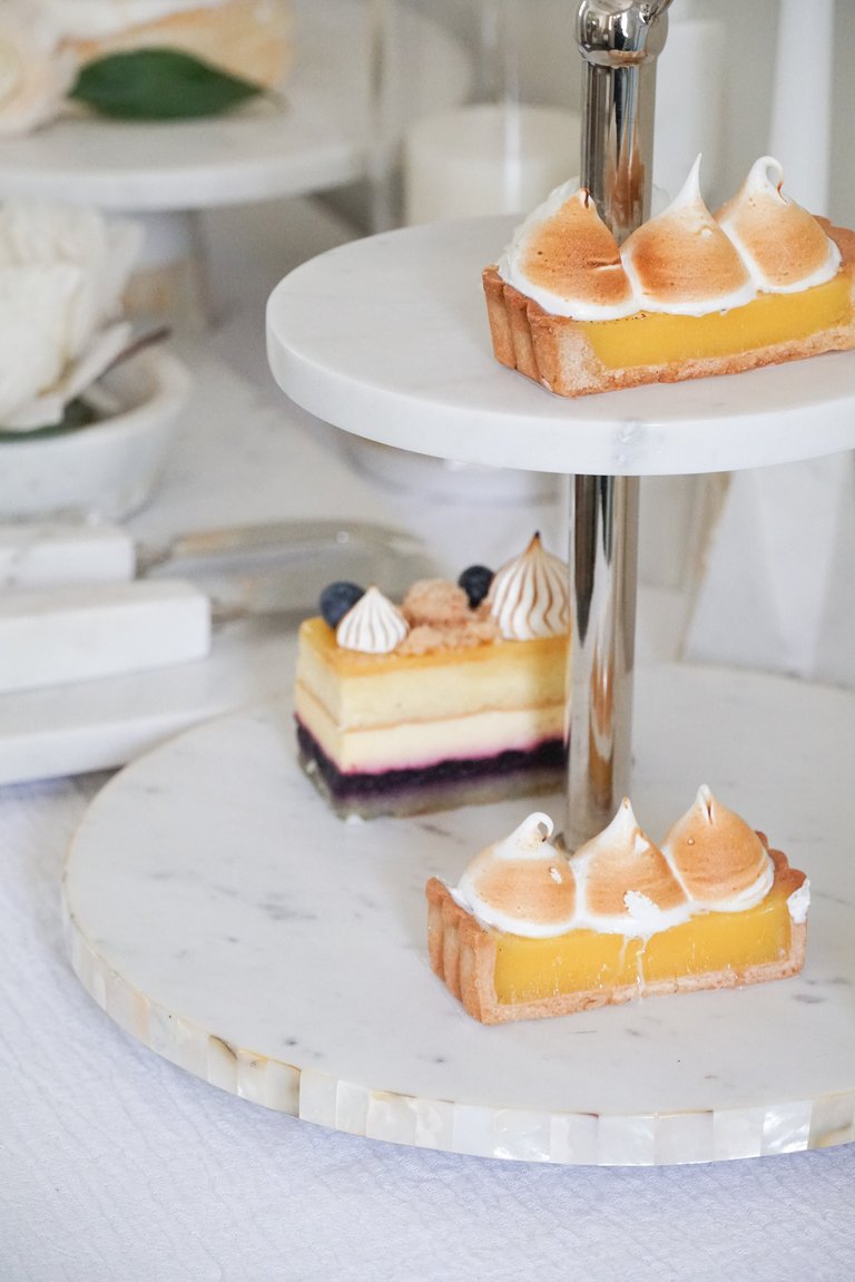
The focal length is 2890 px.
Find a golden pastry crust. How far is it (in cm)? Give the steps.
Location: (480, 943)
Edge pixels: (431, 967), (803, 953)
Size in pixels = √((803 − 431)² + (967 − 953)²) = 372 px
True size ≈ 9.5 cm
Distance from the camera = focal length × true size ÷ size in pixels = 2890 × 9.5 ÷ 372 = 73.8 cm
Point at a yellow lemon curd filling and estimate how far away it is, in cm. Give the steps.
Location: (644, 953)
Edge pixels: (495, 977), (793, 923)
Size in pixels = √((793 − 495)² + (977 − 923)²) = 303 px
True size ≈ 7.7 cm
Distance from the camera = focal length × true size ÷ size in pixels = 2890 × 7.7 ÷ 303 = 73.4 cm
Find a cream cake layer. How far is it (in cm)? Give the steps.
Location: (426, 679)
Edge pixels: (296, 679), (566, 677)
Size in pixels = √((566 − 296)² + (679 − 677)²) = 270 px
True size ≈ 7.7 cm
Distance from the camera = focal length × true size ÷ size in pixels = 2890 × 7.7 ÷ 270 = 82.4 cm
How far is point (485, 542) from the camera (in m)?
1.081
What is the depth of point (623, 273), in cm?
68.8
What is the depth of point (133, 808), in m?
0.835
